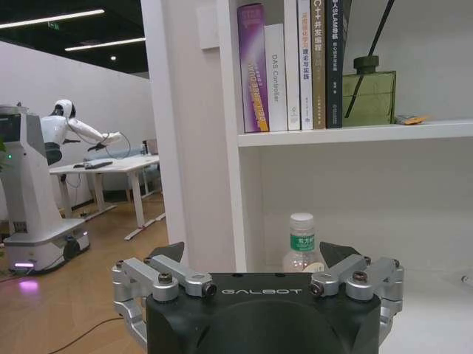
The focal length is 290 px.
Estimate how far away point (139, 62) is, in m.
5.92
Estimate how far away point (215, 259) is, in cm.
78.2
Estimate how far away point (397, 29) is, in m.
0.58
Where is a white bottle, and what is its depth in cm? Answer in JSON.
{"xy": [304, 257], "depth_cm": 48.5}
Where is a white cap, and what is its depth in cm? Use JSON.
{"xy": [301, 220], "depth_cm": 47.7}
